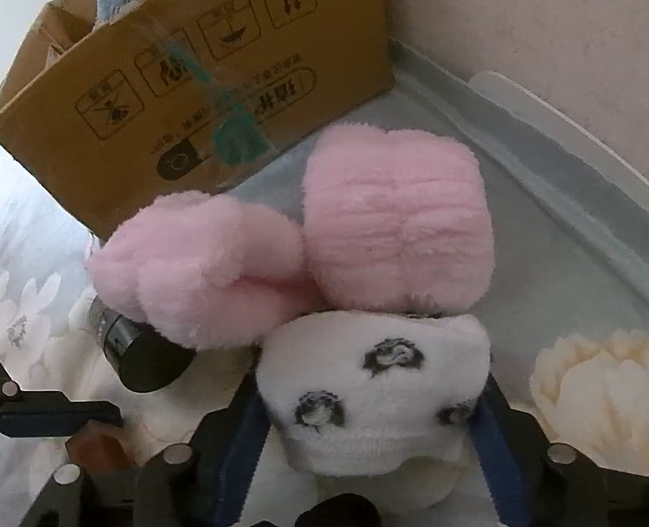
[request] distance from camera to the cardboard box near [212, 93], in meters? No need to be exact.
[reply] 0.14 m
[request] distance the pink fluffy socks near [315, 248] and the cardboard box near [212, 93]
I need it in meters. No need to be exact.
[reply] 0.08 m
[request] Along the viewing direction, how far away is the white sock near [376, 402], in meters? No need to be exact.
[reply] 0.09 m
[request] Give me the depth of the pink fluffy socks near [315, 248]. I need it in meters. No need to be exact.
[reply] 0.10 m
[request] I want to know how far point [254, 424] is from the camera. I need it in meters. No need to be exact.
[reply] 0.09 m
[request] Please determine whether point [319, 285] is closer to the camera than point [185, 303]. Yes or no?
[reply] no
